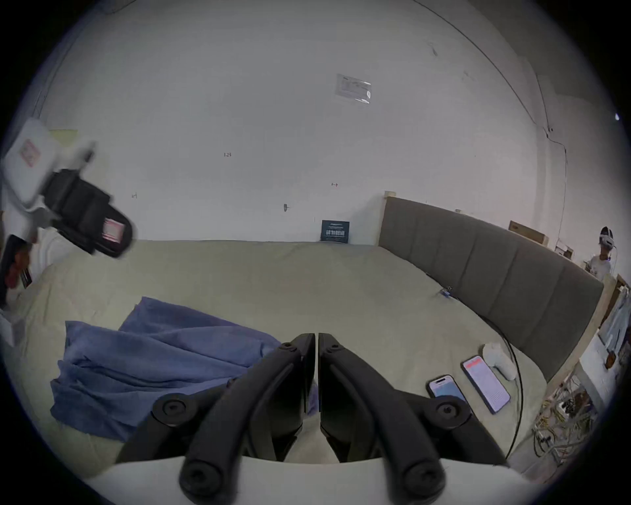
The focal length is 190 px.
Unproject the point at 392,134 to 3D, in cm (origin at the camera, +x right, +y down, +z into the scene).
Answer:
(49.0, -75.2, 97.6)

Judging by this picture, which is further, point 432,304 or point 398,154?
point 398,154

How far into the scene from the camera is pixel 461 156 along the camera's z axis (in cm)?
113.6

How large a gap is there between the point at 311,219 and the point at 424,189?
0.870 metres

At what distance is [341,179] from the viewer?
1023 mm

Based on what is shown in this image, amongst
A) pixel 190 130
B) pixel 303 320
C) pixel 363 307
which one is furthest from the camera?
pixel 190 130

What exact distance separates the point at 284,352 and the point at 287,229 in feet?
3.298

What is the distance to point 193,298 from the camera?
443 mm

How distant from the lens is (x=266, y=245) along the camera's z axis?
0.910 m

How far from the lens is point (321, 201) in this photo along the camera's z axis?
104.5 centimetres

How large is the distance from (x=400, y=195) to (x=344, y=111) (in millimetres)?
648

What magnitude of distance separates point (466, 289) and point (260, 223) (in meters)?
1.014

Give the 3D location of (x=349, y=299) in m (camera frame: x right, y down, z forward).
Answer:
(0.100, 0.137, 0.532)

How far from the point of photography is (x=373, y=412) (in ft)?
0.139

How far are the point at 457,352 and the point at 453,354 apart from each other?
0.054ft

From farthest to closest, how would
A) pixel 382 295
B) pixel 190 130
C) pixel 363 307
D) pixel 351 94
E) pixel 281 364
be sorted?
pixel 351 94 > pixel 190 130 > pixel 382 295 > pixel 363 307 > pixel 281 364

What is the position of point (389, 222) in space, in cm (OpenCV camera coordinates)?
(41.9, -17.3, 99.5)

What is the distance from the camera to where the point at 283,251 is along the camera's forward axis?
863mm

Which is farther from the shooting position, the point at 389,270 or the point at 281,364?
the point at 389,270

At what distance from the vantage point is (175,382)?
0.594 feet

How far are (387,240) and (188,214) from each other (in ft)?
3.728

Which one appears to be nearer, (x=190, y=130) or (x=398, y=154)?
(x=190, y=130)

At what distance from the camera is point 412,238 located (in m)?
0.802
